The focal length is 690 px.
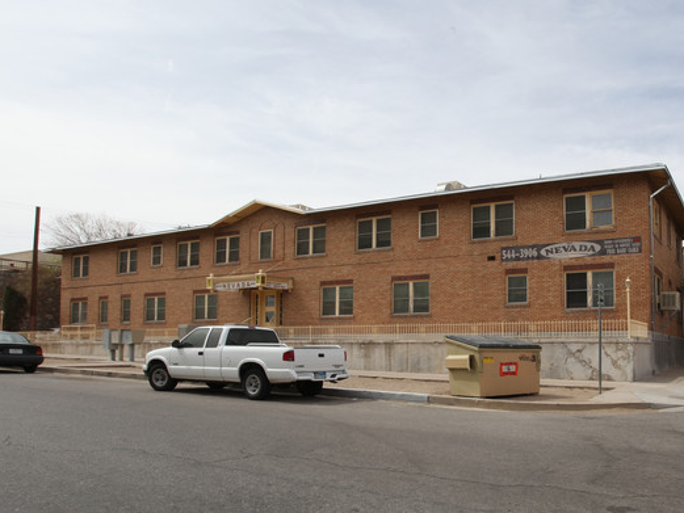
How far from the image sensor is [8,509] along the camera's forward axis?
5593 millimetres

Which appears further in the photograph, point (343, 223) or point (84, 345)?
point (84, 345)

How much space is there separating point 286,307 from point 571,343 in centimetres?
1440

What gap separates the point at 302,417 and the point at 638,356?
43.2 feet

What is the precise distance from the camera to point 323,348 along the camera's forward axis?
15317 mm

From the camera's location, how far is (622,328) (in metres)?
22.1

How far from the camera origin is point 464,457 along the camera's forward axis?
8.07 meters

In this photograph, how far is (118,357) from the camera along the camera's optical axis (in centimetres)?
3263

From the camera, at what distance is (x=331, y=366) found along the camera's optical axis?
1553cm

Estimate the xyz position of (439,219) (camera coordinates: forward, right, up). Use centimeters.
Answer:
(2745, 389, 147)

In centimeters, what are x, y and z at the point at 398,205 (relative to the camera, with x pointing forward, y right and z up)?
(2865, 236, 214)

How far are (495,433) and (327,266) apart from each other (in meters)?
20.8

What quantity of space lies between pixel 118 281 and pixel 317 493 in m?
34.8

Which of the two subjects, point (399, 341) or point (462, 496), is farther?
point (399, 341)

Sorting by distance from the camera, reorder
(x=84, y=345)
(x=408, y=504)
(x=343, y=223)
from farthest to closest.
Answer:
(x=84, y=345)
(x=343, y=223)
(x=408, y=504)

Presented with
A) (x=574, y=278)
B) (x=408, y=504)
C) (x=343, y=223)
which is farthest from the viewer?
(x=343, y=223)

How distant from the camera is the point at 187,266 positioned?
118 feet

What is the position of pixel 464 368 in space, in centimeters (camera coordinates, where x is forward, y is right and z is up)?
(1467, 262, -239)

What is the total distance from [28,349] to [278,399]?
11.0 metres

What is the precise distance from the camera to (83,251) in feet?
136

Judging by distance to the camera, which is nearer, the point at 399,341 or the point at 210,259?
the point at 399,341

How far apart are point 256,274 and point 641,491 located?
25.3m

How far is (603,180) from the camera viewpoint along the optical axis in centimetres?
2394
